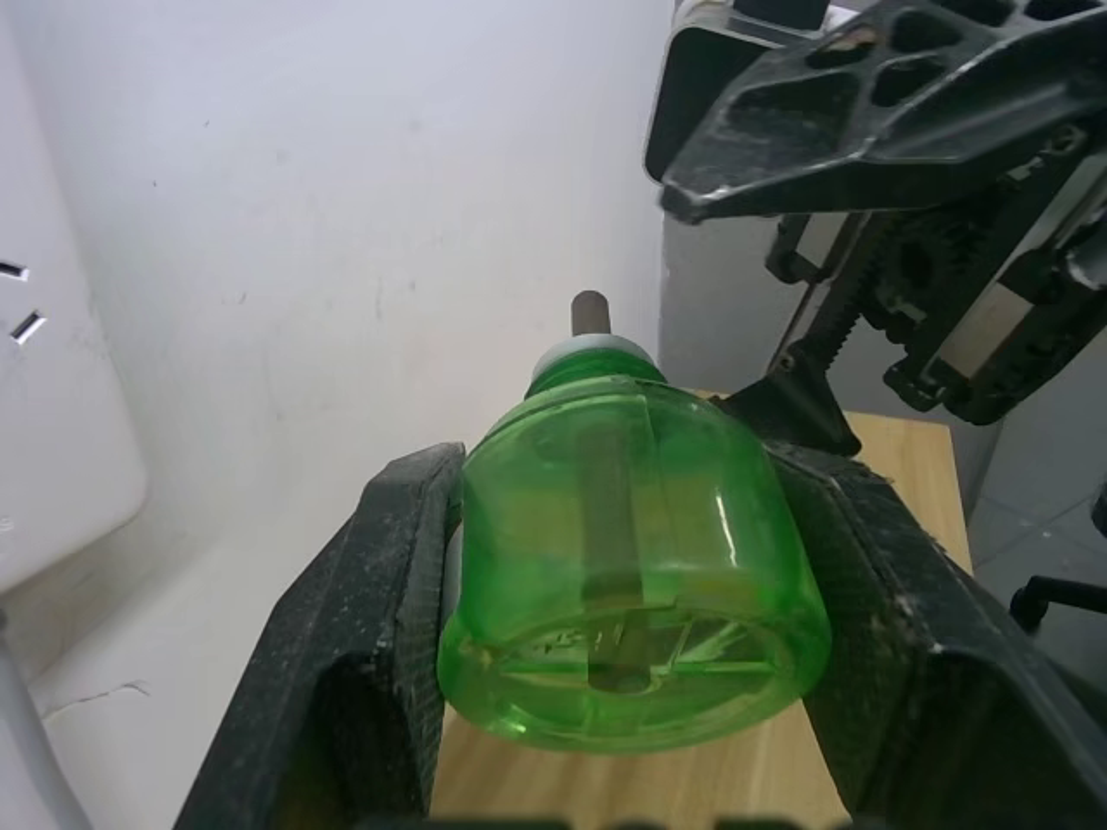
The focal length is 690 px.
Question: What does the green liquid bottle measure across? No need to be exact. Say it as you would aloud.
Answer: thirty-seven millimetres

